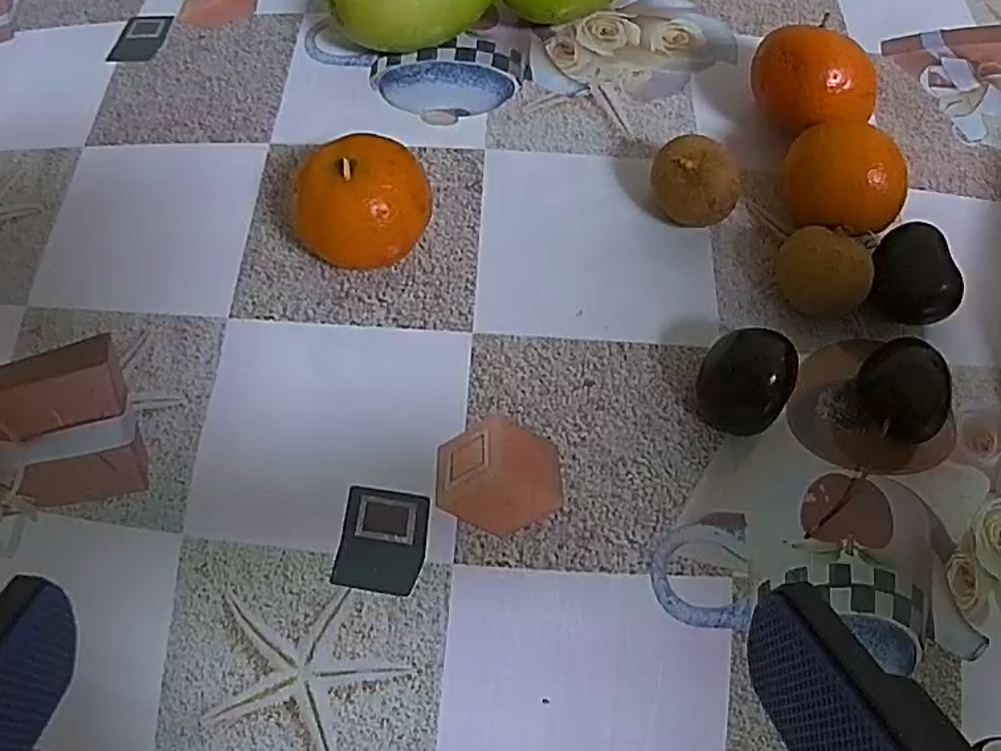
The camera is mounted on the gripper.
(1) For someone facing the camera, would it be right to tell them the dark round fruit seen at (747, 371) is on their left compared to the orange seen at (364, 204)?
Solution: yes
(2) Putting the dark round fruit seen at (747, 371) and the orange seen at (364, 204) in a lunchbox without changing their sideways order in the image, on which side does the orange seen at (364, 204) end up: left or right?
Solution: left
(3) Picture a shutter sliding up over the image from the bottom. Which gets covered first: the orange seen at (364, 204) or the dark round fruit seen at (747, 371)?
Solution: the dark round fruit
